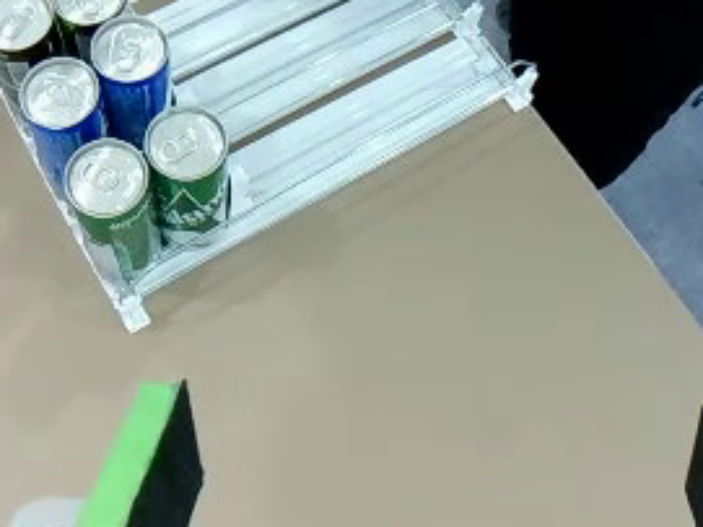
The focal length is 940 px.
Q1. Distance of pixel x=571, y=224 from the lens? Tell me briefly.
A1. Pixel x=571, y=224 sits 735 millimetres from the camera.

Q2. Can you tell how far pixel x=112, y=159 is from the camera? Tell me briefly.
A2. Pixel x=112, y=159 is at a depth of 558 millimetres.

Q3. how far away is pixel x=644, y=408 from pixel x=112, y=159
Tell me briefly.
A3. The distance separating pixel x=112, y=159 and pixel x=644, y=408 is roughly 431 millimetres.

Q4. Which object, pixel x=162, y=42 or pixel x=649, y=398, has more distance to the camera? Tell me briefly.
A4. Of pixel x=162, y=42 and pixel x=649, y=398, the more remote from the camera is pixel x=649, y=398.

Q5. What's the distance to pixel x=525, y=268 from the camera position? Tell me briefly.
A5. The range from the camera to pixel x=525, y=268 is 719 millimetres.

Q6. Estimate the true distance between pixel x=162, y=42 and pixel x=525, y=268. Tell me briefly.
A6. The direct distance between pixel x=162, y=42 and pixel x=525, y=268 works out to 324 millimetres.

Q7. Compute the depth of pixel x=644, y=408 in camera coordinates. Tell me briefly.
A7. Seen from the camera, pixel x=644, y=408 lies at a depth of 691 millimetres.

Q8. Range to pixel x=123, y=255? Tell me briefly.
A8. Relative to the camera, pixel x=123, y=255 sits at a depth of 619 millimetres.

